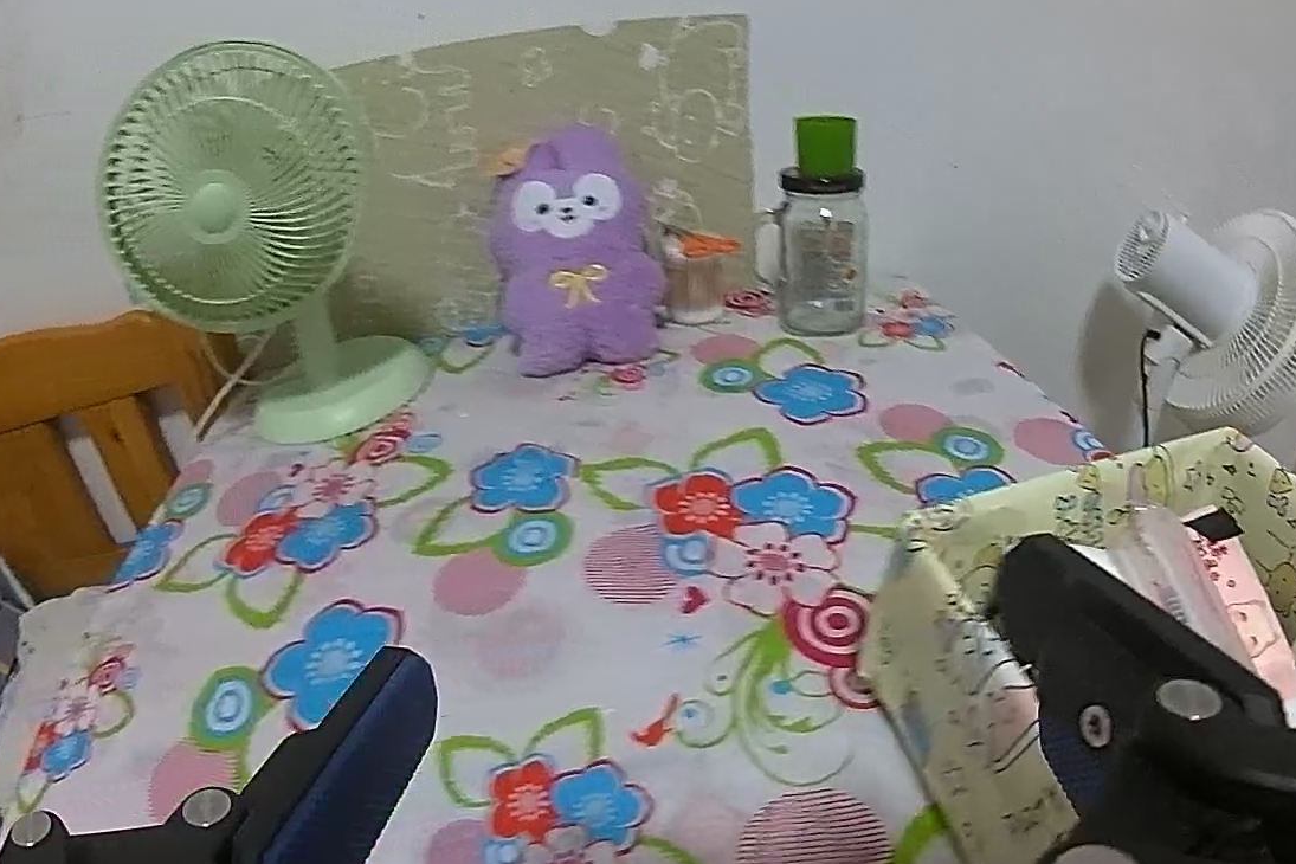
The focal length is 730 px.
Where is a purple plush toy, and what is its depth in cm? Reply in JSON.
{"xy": [584, 289], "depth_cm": 56.7}
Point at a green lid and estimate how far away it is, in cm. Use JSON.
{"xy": [827, 140], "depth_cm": 54.8}
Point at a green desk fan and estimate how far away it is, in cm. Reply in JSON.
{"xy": [236, 161], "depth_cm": 36.6}
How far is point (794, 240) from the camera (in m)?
0.592
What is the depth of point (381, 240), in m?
0.628
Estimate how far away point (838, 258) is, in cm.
59.2
